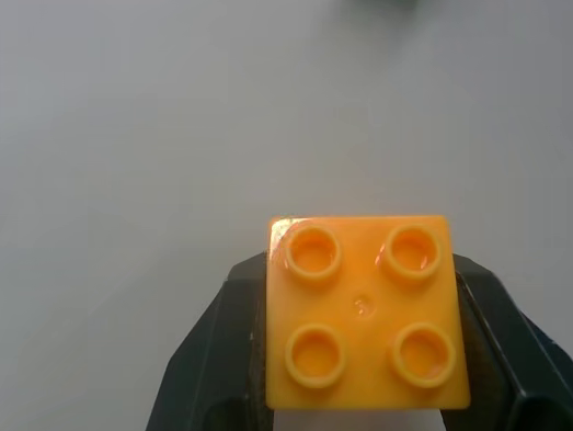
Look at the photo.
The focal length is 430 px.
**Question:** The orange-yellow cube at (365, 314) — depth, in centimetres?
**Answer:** ~7.2 cm

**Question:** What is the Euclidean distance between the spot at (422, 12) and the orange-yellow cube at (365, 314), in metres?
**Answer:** ~0.125 m

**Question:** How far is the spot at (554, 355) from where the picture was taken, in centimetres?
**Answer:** ~6.0 cm

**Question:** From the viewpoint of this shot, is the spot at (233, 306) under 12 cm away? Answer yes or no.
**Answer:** Yes

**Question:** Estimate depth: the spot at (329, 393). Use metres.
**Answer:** ~0.068 m

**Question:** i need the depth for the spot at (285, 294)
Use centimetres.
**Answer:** ~7.4 cm

